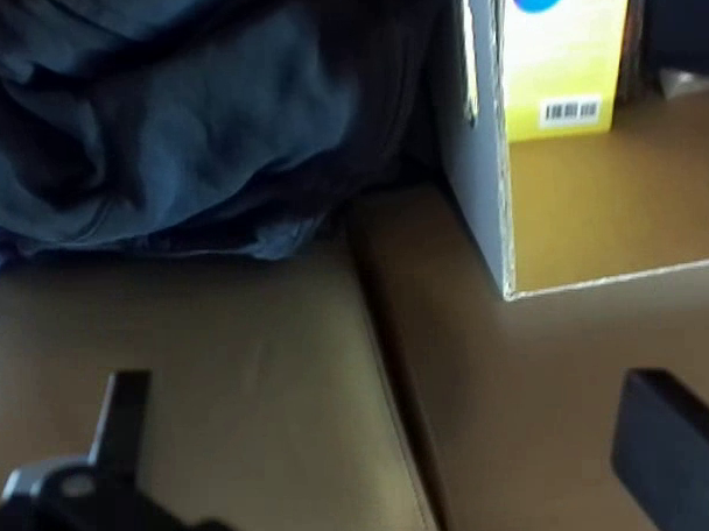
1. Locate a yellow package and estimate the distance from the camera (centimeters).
(560,51), 81.1 centimetres
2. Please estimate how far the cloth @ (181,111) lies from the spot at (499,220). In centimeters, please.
About 24.2 centimetres.
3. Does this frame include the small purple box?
No.
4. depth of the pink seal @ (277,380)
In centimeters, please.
Pink seal not found.
